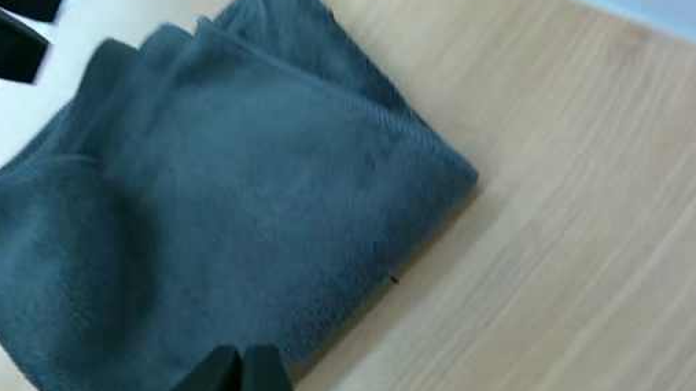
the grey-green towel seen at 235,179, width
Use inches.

Around 7.7 in across.

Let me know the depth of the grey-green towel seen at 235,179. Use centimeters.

Maybe 24.3 cm.

